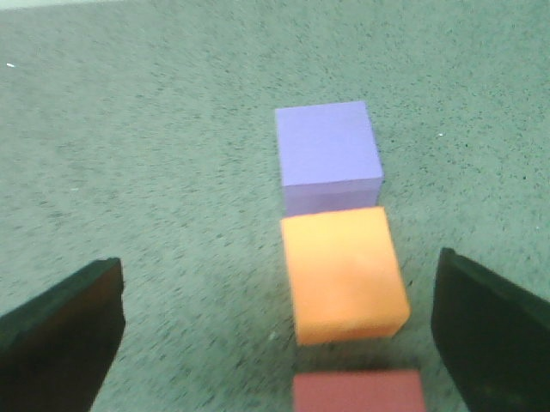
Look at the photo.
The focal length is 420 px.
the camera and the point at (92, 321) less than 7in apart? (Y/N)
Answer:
Y
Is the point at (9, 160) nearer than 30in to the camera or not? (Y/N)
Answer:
Y
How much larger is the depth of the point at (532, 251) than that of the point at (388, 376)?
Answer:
About 3.4in further away.
